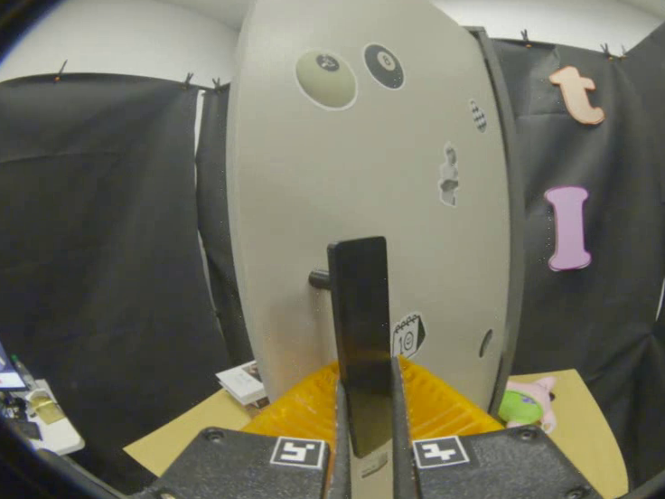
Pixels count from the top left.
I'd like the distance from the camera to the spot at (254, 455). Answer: About 6.4 centimetres.
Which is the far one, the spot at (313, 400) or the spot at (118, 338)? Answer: The spot at (118, 338).
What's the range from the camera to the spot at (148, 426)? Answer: About 69.8 centimetres.
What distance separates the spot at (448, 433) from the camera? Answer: About 7.7 centimetres.
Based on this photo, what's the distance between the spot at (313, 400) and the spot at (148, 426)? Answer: About 108.2 centimetres.
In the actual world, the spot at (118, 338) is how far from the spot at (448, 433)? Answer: About 97.3 centimetres.
